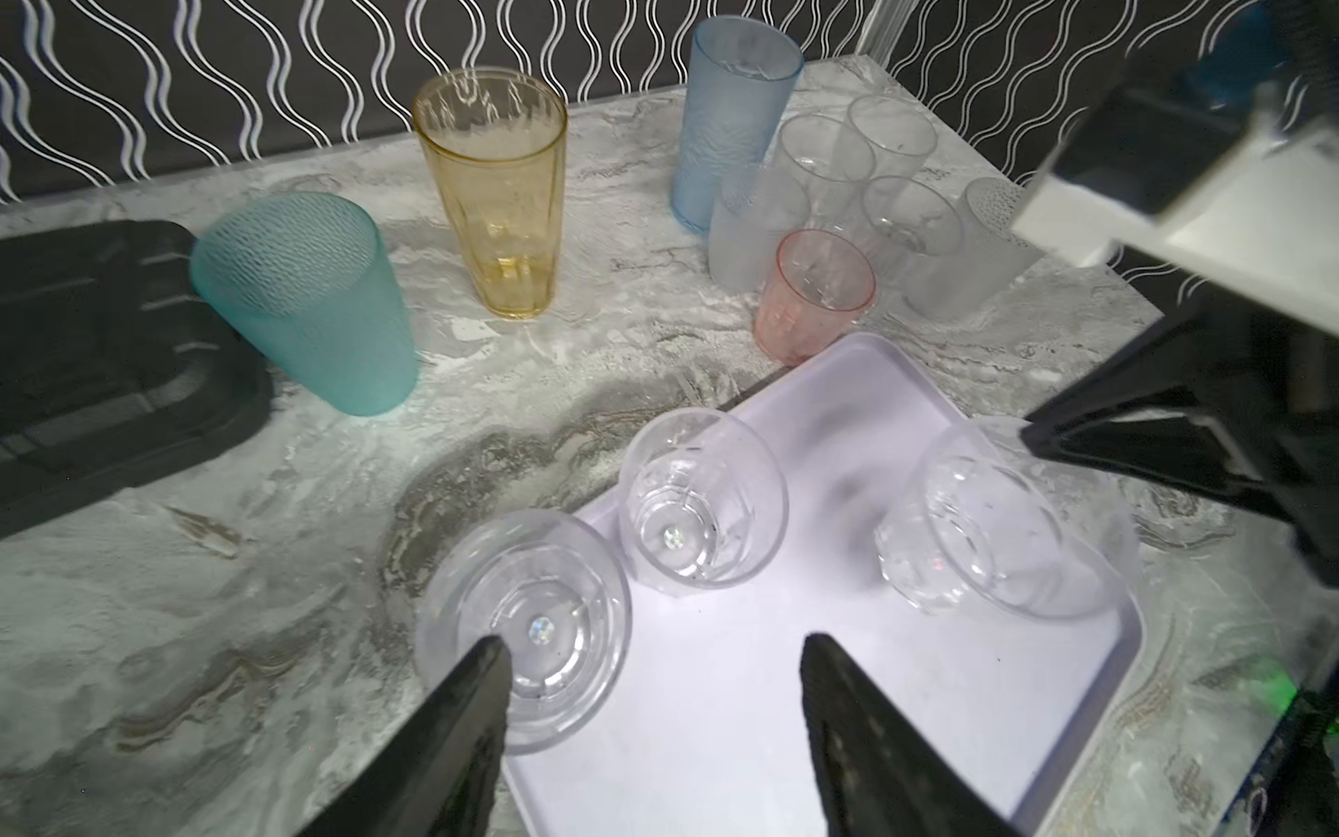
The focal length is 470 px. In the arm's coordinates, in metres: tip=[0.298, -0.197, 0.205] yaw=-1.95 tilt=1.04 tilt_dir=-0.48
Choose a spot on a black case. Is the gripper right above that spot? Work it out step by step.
Black case: pixel (137, 388)
Where the gripper would land: (600, 690)
Error right in the picture ≈ -0.241 m
Error up in the picture ≈ 0.117 m
Picture right, in the arm's axes = (cos(yaw), sin(yaw)) = (cos(-1.95), sin(-1.95)) = (-0.370, -0.929)
Picture up, in the arm's axes = (-sin(yaw), cos(yaw)) = (0.929, -0.370)
Move = error right × picture right + error up × picture up = -0.241 × (-0.370, -0.929) + 0.117 × (0.929, -0.370) = (0.198, 0.181) m
Goal = tip + move = (0.298, -0.197) + (0.198, 0.181) = (0.496, -0.016) m
Distance to move = √(0.198² + 0.181²) = 0.268 m
Lined up (within 0.02 m)? 0.268 ≥ 0.02, so no
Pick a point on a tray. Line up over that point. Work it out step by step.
Tray: pixel (690, 757)
Where the gripper would land: (600, 690)
Error right in the picture ≈ 0.049 m
Error up in the picture ≈ -0.028 m
Picture right, in the arm's axes = (cos(yaw), sin(yaw)) = (cos(-1.95), sin(-1.95)) = (-0.370, -0.929)
Picture up, in the arm's axes = (-sin(yaw), cos(yaw)) = (0.929, -0.370)
Move = error right × picture right + error up × picture up = 0.049 × (-0.370, -0.929) + (-0.028) × (0.929, -0.370) = (-0.044, -0.035) m
Goal = tip + move = (0.298, -0.197) + (-0.044, -0.035) = (0.254, -0.232) m
Distance to move = √((-0.044)² + (-0.035)²) = 0.056 m
Lined up already (within 0.02 m)? 0.056 ≥ 0.02, so no
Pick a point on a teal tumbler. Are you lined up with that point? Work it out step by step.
Teal tumbler: pixel (290, 266)
Where the gripper would land: (600, 690)
Error right in the picture ≈ -0.193 m
Error up in the picture ≈ 0.191 m
Picture right, in the arm's axes = (cos(yaw), sin(yaw)) = (cos(-1.95), sin(-1.95)) = (-0.370, -0.929)
Picture up, in the arm's axes = (-sin(yaw), cos(yaw)) = (0.929, -0.370)
Move = error right × picture right + error up × picture up = -0.193 × (-0.370, -0.929) + 0.191 × (0.929, -0.370) = (0.249, 0.109) m
Goal = tip + move = (0.298, -0.197) + (0.249, 0.109) = (0.547, -0.088) m
Distance to move = √(0.249² + 0.109²) = 0.272 m
Lined up (within 0.02 m)? 0.272 ≥ 0.02, so no
